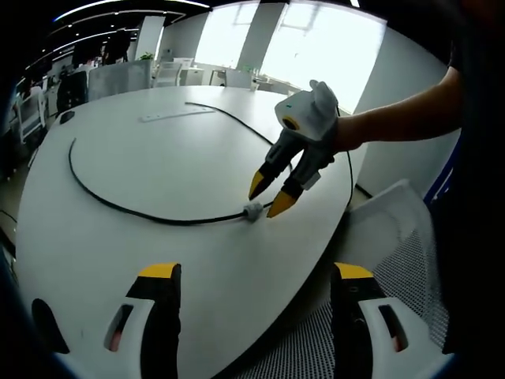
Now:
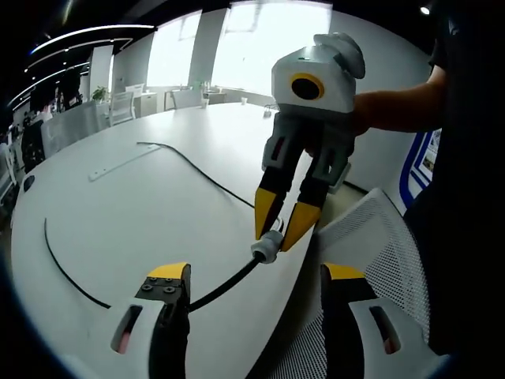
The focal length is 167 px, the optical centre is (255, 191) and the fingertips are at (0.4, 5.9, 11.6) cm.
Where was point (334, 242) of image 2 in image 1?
[364, 221]
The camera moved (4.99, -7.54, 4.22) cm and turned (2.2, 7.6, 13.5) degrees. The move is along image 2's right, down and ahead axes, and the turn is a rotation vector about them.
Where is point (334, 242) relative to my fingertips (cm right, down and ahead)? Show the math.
In image 1: (364, 221)
Lens distortion: too large to triangulate
Depth by eye ≈ 29.1 cm
Right of the camera ≈ 15.6 cm
Down from the camera ≈ 10.1 cm
From the fingertips = (right, down, depth) - fingertips = (15.6, 10.1, 29.1) - (0.4, 5.9, 11.6) = (15.2, 4.2, 17.5) cm
Between the fingers? no
